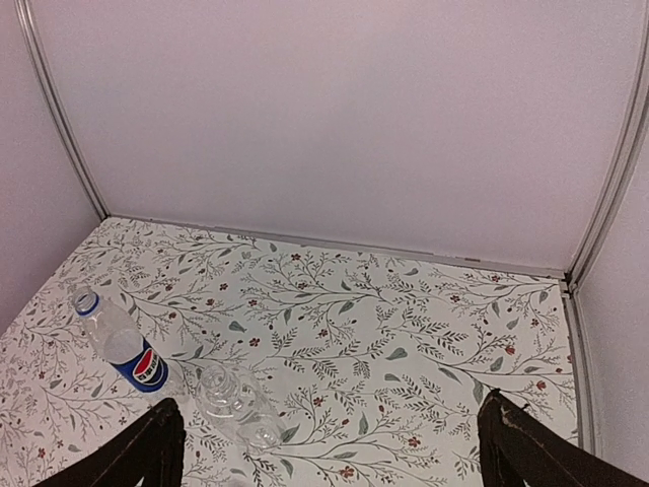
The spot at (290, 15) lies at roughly 42.6 centimeters from the camera.
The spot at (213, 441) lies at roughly 39.0 centimeters from the camera.
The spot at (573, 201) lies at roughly 47.4 centimeters from the camera.
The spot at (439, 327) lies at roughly 50.0 centimeters from the camera.
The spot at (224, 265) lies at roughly 65.4 centimeters from the camera.
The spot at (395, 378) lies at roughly 44.5 centimeters from the camera.
